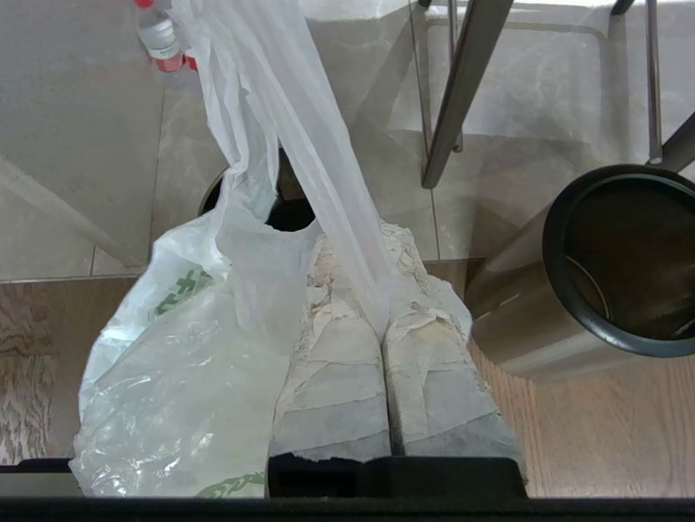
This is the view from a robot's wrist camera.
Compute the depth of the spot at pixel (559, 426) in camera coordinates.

About 72.8 cm

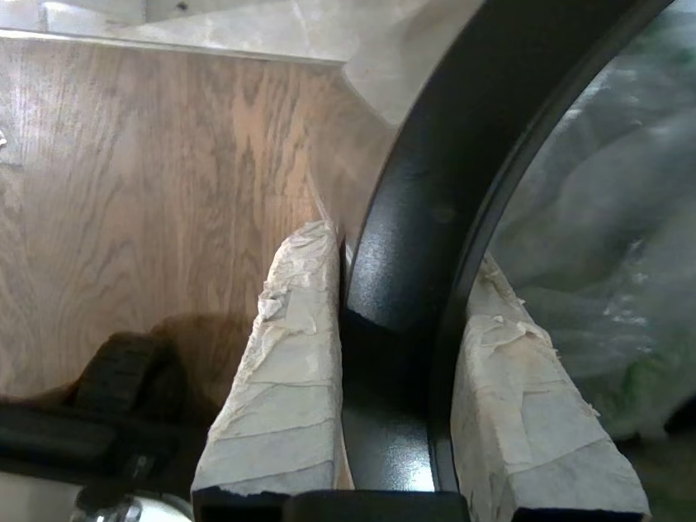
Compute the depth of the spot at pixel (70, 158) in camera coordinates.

About 55.1 cm

